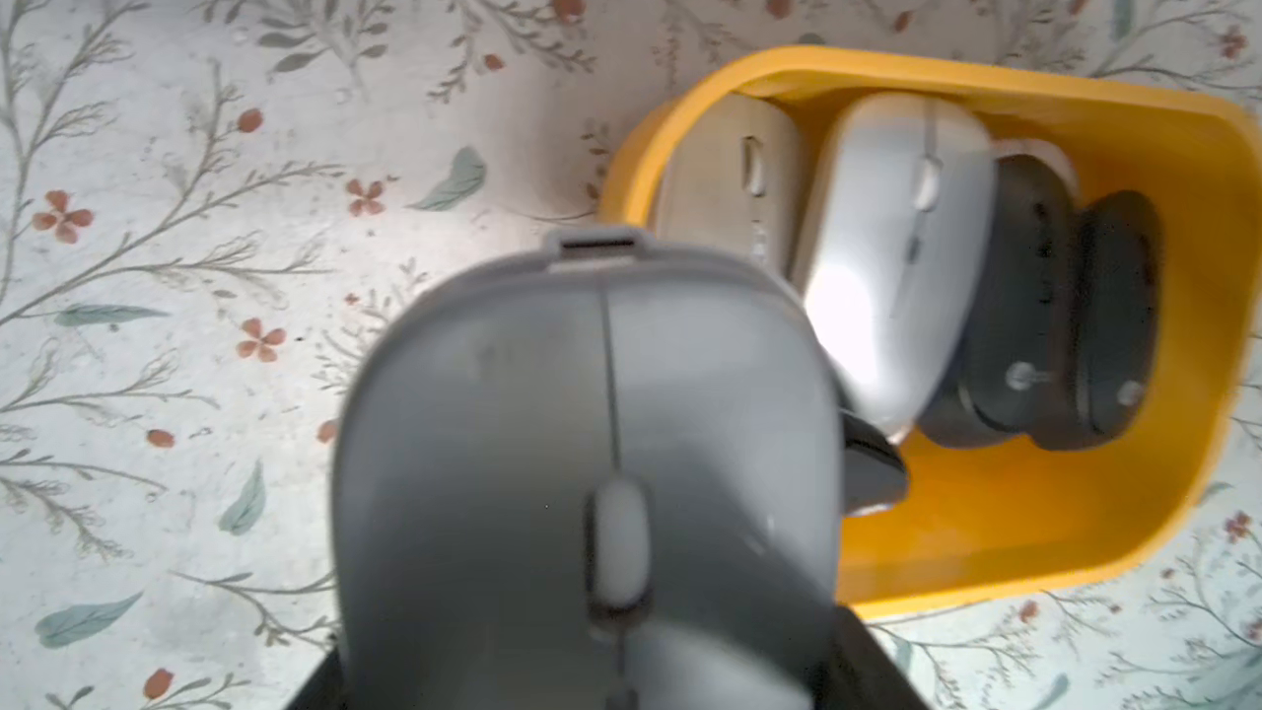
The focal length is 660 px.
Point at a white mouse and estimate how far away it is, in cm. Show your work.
Pixel: (892, 240)
Edge pixels: (799, 236), (976, 285)
Span in pixels = √((976 − 799)² + (285 − 236)²) = 184 px
Physical span ≈ 5.6 cm
Distance from the camera = focal length × physical span / span in pixels = 660 × 5.6 / 184 = 20.1 cm
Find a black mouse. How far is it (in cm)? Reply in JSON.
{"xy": [984, 404], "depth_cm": 21.4}
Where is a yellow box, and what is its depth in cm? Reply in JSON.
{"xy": [1017, 520], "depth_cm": 25.7}
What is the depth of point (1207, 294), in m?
0.24
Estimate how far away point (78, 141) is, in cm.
18.6
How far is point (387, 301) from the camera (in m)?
0.22
